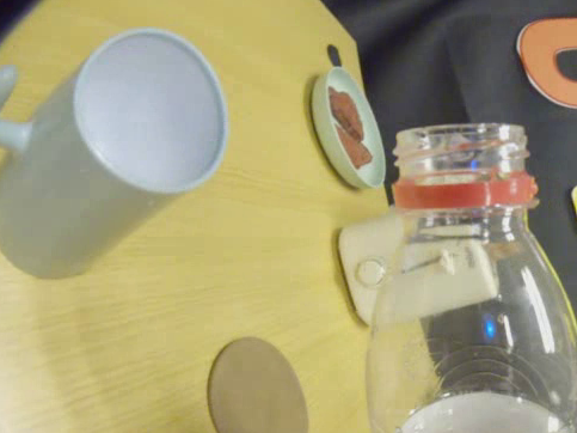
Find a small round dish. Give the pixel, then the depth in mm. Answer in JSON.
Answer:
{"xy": [348, 127], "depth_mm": 620}

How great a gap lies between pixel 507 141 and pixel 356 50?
3.040 feet

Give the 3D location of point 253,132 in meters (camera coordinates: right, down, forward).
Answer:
(-0.046, -0.105, 0.431)

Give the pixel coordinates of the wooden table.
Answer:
(102, 369)

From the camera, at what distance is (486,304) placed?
0.239ft

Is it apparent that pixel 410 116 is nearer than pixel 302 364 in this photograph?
No

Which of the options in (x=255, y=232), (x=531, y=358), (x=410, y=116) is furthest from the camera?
(x=410, y=116)

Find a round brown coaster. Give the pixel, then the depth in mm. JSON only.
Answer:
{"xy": [258, 402], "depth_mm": 274}

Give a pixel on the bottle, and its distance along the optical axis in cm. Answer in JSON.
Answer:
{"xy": [478, 357], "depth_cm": 7.1}

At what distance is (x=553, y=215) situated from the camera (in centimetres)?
61.7

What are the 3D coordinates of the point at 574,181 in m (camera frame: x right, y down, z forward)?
(0.532, -0.105, 0.614)

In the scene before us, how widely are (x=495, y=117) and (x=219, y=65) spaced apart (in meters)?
0.568

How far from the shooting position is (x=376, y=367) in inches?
3.51

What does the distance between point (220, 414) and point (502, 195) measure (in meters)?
0.247

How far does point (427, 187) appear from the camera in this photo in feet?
0.273

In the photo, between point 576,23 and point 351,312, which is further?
point 576,23

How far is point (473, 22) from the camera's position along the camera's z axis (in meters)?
0.756

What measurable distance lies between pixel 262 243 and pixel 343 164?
22.3 centimetres

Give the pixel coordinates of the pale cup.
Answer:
[102, 159]

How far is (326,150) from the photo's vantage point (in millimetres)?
544

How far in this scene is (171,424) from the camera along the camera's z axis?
0.209 metres

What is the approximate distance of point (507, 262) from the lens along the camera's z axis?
0.075 meters
